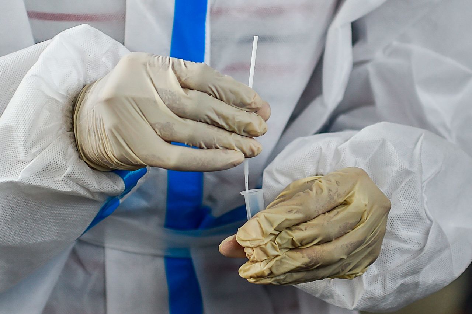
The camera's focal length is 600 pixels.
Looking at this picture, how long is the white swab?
close to 13.5 cm
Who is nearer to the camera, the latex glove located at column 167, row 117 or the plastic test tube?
The latex glove, it seems.
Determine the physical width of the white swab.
roughly 0.3 cm
